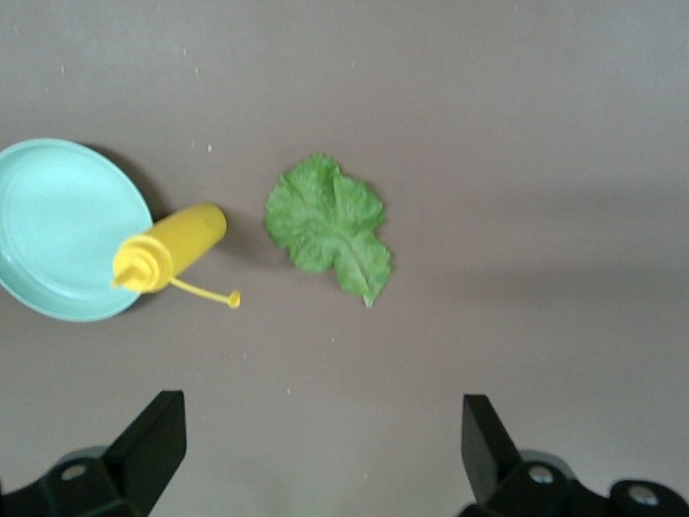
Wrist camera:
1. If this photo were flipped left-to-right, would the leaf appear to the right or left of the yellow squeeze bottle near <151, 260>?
left
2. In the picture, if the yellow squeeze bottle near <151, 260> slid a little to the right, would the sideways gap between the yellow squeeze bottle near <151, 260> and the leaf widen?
no
